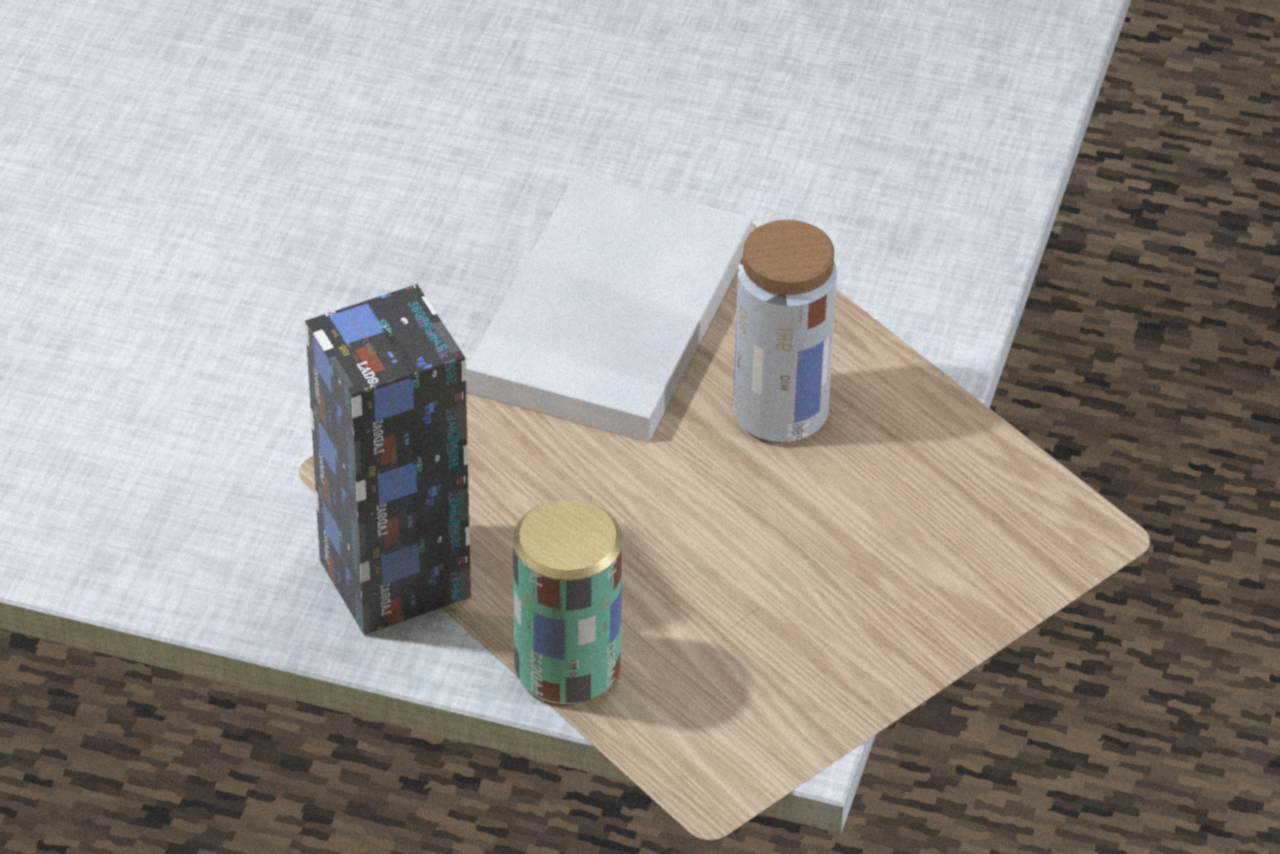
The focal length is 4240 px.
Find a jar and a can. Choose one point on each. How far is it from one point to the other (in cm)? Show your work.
Jar: at (784, 330), depth ≈ 269.2 cm
Can: at (567, 600), depth ≈ 253.9 cm
Gap in the image plane ≈ 21.4 cm
Depth gap = 269.2 - 253.9 = 15.3 cm
Total distance = √(gap in the image plane² + depth gap²) = √(21.4² + 15.3²) = 26.3 cm
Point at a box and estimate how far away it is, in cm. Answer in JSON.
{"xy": [609, 306], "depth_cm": 282.6}
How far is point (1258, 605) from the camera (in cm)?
392.3
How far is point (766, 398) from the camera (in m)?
2.738
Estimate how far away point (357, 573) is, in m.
2.615
